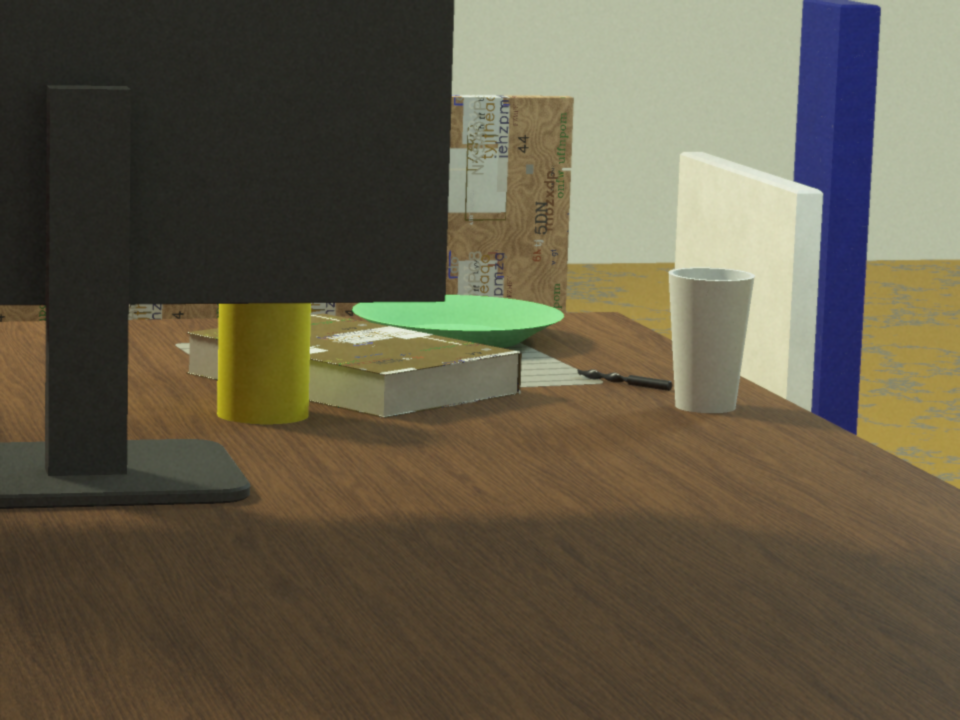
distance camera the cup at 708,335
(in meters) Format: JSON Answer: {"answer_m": 2.32}
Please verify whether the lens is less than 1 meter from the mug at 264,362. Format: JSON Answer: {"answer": false}
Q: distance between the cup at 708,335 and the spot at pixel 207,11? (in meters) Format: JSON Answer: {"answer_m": 0.55}
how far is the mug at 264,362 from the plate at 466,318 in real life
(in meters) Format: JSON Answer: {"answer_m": 0.50}
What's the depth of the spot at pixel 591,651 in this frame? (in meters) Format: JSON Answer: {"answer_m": 1.64}
